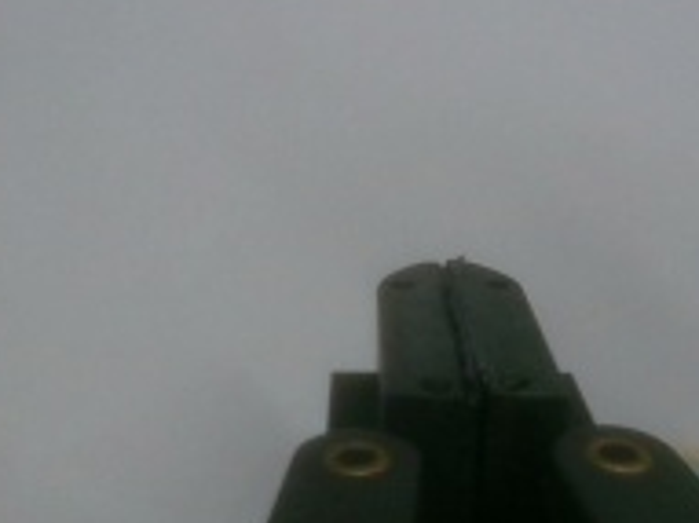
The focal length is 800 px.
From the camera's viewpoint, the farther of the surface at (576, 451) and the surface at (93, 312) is the surface at (93, 312).
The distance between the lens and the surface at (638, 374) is 0.161m.
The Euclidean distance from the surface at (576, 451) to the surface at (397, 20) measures 0.166m.
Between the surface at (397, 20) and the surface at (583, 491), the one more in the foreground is the surface at (583, 491).
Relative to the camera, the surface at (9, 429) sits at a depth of 0.152m.
